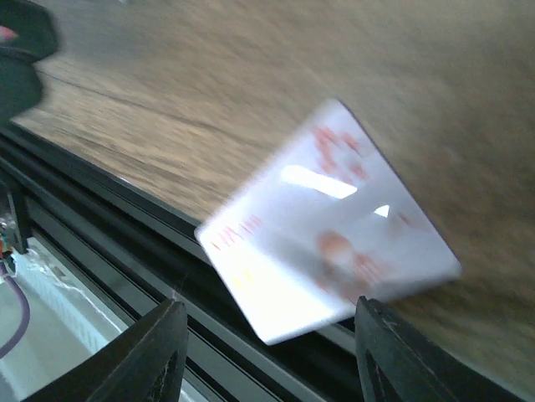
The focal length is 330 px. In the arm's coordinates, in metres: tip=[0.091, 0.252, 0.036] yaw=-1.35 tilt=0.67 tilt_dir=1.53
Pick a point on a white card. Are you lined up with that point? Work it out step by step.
White card: at (323, 230)
Where the gripper would land if lowered straight down: (311, 286)
Gap right in the picture ~ 0.004 m
Gap up in the picture ~ 0.022 m
Picture right, in the arm's axes = (cos(yaw), sin(yaw)) = (cos(-1.35), sin(-1.35)) = (0.219, -0.976)
Picture up, in the arm's axes = (-sin(yaw), cos(yaw)) = (0.976, 0.219)
Move = gap right * picture right + gap up * picture up = 0.004 * (0.219, -0.976) + 0.022 * (0.976, 0.219) = (0.022, 0.001) m
New position = tip + move = (0.091, 0.252) + (0.022, 0.001) = (0.113, 0.253) m
Distance to move = sqrt(0.022**2 + 0.001**2) = 0.022 m
Lined up (within 0.02 m)? 0.022 >= 0.02, so no
